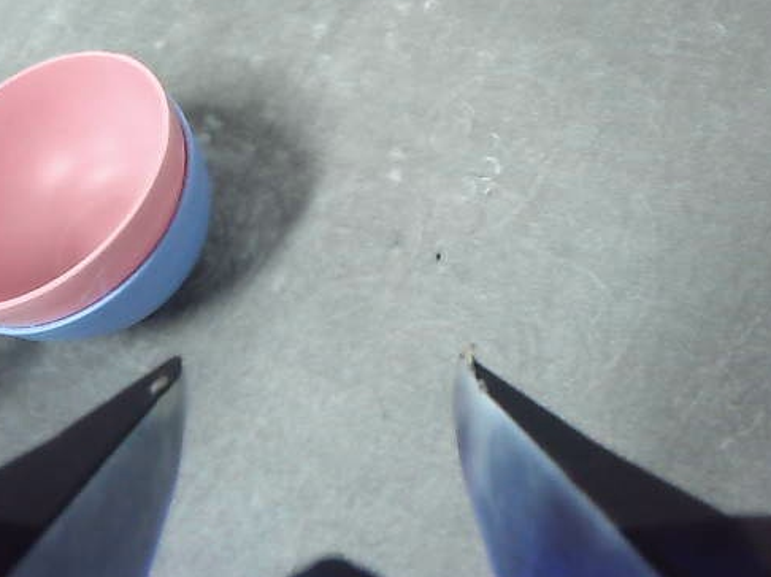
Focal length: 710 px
Q: The gripper needs to line up with the blue bowl at pixel x=173, y=256; what side-to-side move does that take (cm)?
A: Left: 6.8 centimetres.
Q: Report the distance the blue bowl at pixel x=173, y=256 lies ahead of the fingertips along the gripper's heading. In cm, please.
A: Approximately 18.9 centimetres.
